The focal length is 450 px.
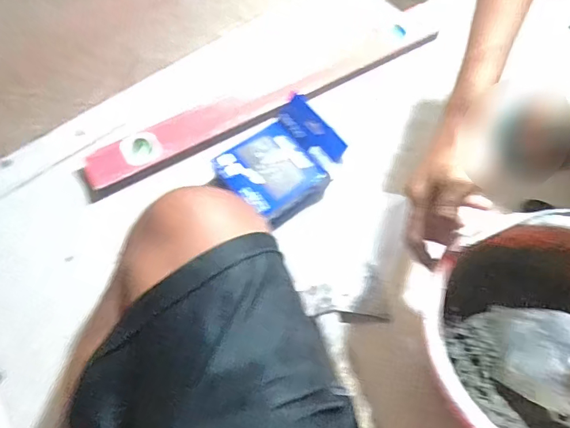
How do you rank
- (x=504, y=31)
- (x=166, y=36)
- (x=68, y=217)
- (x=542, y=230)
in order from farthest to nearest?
(x=166, y=36) > (x=68, y=217) > (x=542, y=230) > (x=504, y=31)

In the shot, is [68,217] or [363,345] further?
[68,217]

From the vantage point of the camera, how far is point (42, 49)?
1.997ft

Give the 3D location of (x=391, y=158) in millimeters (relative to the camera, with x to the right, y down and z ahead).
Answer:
(156, -81, 667)

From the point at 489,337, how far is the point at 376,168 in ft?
0.910

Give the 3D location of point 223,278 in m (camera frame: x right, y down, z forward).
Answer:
(-0.052, 0.055, 0.384)

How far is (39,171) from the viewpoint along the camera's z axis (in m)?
0.631

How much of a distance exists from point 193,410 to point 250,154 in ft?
1.083

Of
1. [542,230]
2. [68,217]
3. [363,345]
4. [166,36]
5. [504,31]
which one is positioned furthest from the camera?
[166,36]

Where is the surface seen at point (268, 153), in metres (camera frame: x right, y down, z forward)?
(-0.021, -0.079, 0.593)

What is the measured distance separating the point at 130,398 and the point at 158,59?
0.507m

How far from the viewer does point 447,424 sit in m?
0.513

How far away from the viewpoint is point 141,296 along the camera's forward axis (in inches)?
15.07

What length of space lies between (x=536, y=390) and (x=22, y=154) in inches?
27.47

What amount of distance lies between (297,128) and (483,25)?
0.848 feet

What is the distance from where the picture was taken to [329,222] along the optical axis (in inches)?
24.59

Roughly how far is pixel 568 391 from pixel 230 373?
0.324 m

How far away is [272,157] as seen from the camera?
59.0 centimetres

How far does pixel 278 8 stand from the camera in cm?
74.8

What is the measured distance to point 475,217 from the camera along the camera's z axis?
460 millimetres

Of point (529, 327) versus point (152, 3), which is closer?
point (529, 327)

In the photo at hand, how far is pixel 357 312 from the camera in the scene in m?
0.553

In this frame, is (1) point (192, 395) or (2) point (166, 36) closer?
(1) point (192, 395)
